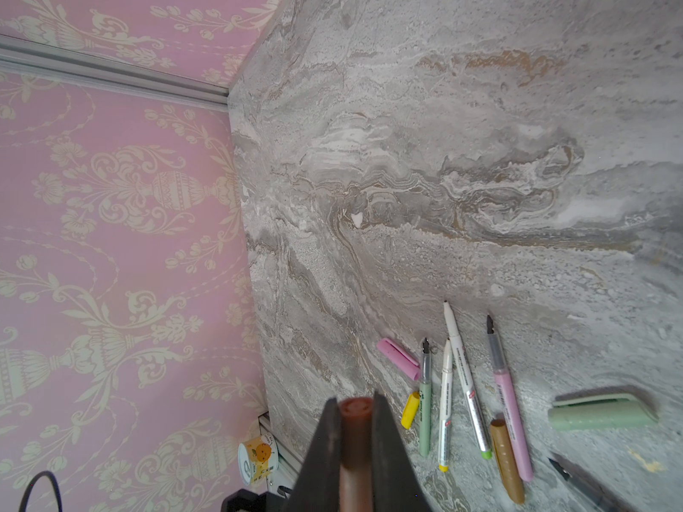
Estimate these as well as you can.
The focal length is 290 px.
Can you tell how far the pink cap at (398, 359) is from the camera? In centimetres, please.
31.4 cm.

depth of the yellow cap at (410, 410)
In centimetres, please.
30.9 cm.

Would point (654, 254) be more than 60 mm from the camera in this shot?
Yes.

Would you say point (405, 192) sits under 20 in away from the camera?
Yes.

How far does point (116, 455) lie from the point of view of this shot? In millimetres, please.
560 mm.

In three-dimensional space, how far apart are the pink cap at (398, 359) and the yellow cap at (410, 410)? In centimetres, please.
5.1 cm.

